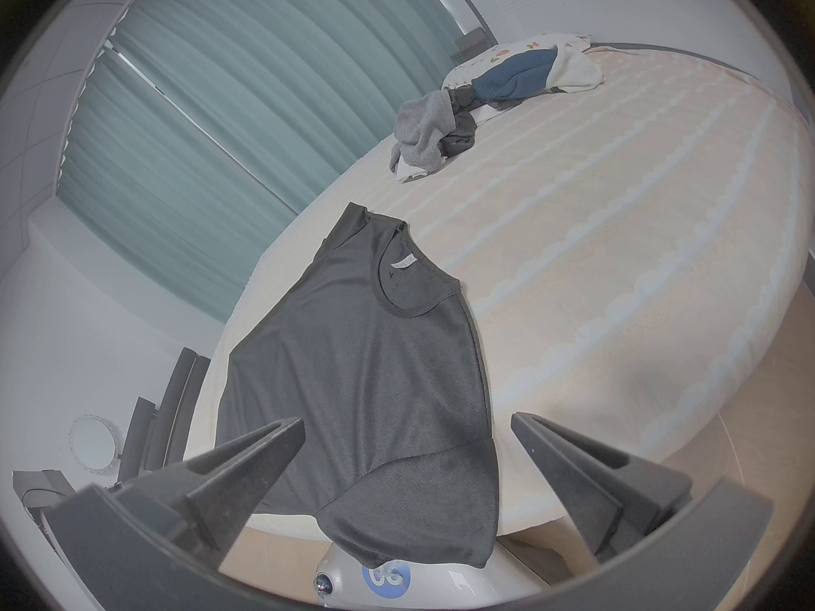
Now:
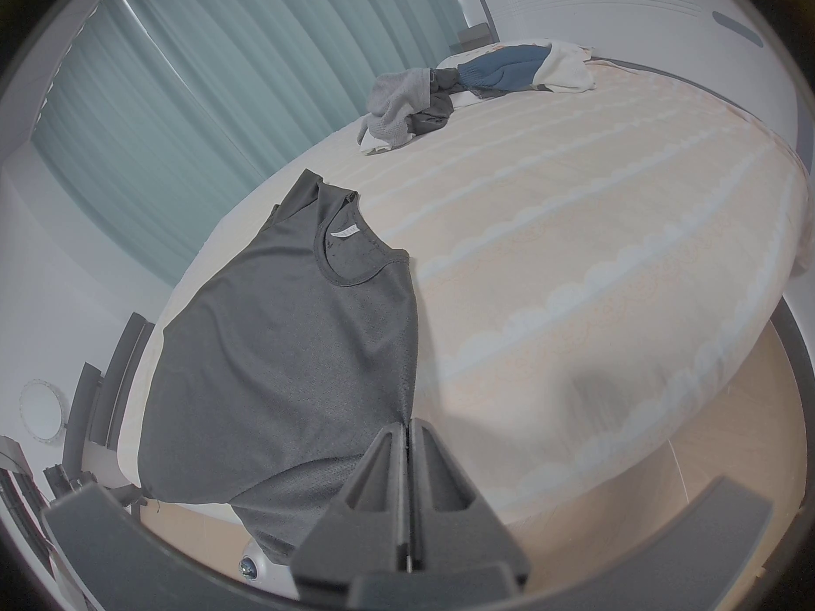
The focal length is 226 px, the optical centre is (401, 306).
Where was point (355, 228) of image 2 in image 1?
[413, 257]
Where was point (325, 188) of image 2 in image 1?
[373, 219]
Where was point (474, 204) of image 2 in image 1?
[526, 227]
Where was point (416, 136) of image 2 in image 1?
[448, 158]
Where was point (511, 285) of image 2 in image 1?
[575, 302]
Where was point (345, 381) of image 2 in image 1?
[442, 399]
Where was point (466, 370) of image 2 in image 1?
[548, 378]
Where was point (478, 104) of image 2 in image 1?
[499, 117]
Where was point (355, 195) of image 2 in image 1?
[404, 224]
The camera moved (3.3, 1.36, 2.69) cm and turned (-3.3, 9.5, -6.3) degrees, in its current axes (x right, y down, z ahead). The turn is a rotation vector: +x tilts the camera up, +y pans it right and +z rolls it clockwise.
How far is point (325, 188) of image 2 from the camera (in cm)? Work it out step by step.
Match in image 1: (373, 219)
Lens distortion: too large to triangulate
Depth ~ 33.5 cm
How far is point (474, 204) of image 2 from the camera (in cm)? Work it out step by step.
Match in image 1: (526, 227)
Lens distortion: too large to triangulate
Depth ~ 19.2 cm
